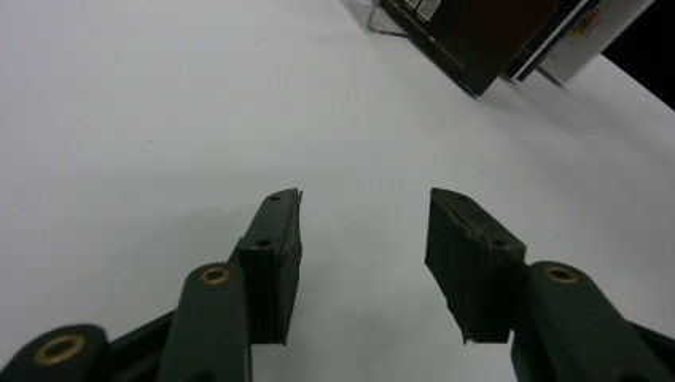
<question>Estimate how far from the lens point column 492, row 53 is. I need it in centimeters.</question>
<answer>25cm, roughly.</answer>
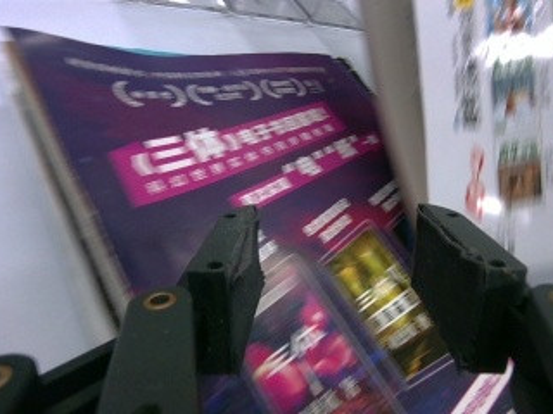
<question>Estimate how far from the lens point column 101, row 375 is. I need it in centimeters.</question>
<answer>6cm, roughly.</answer>
